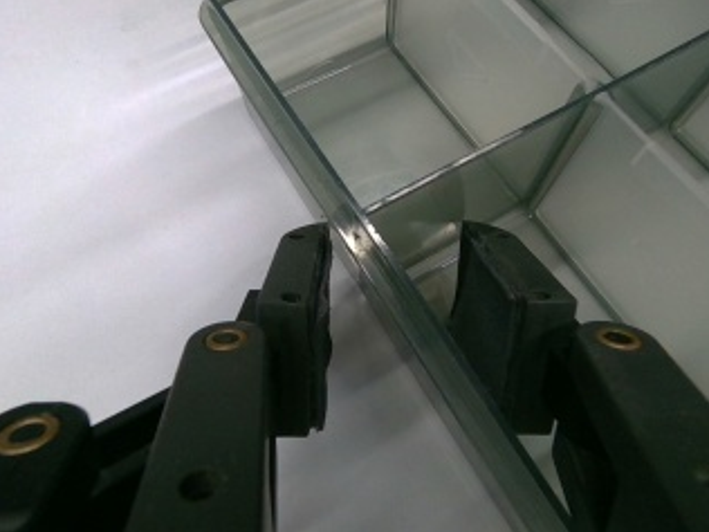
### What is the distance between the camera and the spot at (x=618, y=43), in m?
~0.130 metres.

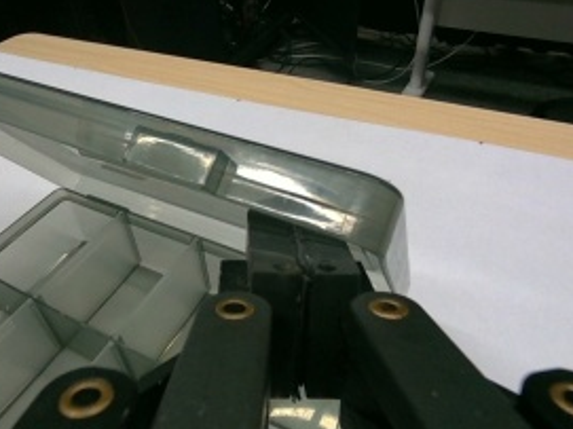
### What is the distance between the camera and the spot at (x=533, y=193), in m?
~0.306 metres.

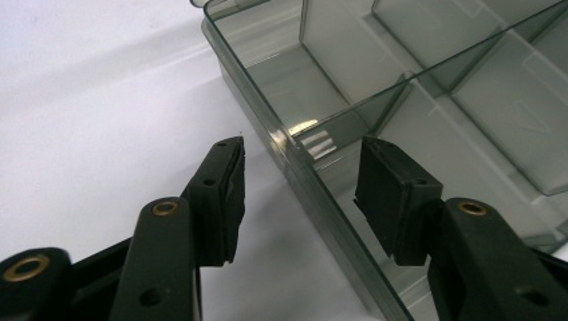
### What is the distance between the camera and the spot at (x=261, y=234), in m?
~0.116 metres.

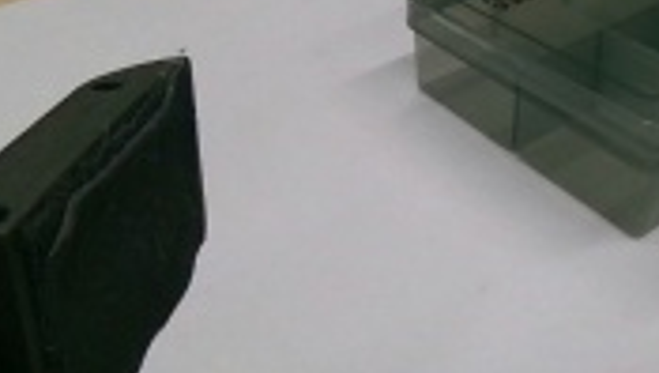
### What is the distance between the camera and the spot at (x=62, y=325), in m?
~0.075 metres.

